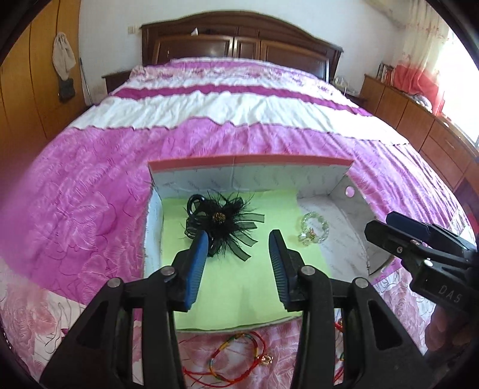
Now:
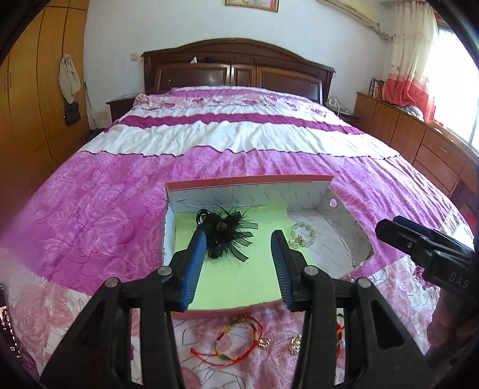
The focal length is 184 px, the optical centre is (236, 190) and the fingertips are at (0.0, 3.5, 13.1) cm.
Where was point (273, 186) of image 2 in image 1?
[284, 169]
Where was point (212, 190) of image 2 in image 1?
[208, 171]
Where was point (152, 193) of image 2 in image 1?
[138, 173]
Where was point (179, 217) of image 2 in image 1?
[168, 203]
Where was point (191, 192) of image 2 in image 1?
[181, 173]
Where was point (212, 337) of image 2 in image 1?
[206, 354]
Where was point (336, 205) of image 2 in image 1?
[353, 194]
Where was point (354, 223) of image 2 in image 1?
[371, 216]
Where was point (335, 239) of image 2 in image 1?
[350, 234]
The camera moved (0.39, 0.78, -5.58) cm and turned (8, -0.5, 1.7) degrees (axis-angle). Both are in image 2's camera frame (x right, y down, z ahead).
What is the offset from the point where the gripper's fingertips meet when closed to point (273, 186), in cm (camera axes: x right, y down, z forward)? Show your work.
In image 1: (284, 169)
Lens distortion: small
With the camera's turn undone = (284, 169) rotated by (-8, 0.5, -1.7) degrees = (285, 193)
Parallax in x = 285 − 273 = 12 px
Pixels from centre = 285 − 236 = 49 px
Depth = (focal length × move right − pixels from centre × move ahead) / parallax = (184 × 0.39 − 49 × (-5.58)) / 12 = (71.76 − (-273.42)) / 12 = 345.18 / 12 = 28.8 cm
Right of the camera ≈ 6.0 cm
Down from the camera ≈ -0.6 cm
From the fingertips = (right, down, depth) − fingertips = (6.0, -0.6, 28.8) − (0.0, 3.5, 13.1) = (6.0, -4.1, 15.7) cm
Would closing now pinch that exact spot? no
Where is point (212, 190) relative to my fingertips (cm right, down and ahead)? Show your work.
In image 1: (208, 171)
Lens distortion: small
With the camera's turn undone = (208, 171) rotated by (-8, 0.5, -1.7) degrees = (210, 198)
Parallax in y = 198 − 190 = 8 px, too small to triangulate
Depth by eye ≈ 26.0 cm
Right of the camera = (x − centre x) × depth / focal length = (212 − 236) × 26.0 / 184 = -3.4 cm
Down from the camera = (y − centre y) × depth / focal length = (190 − 190) × 26.0 / 184 = 0.0 cm
From the fingertips = (right, down, depth) − fingertips = (-3.4, 0.0, 26.0) − (0.0, 3.5, 13.1) = (-3.4, -3.5, 12.9) cm
Would closing now pinch that exact spot? no
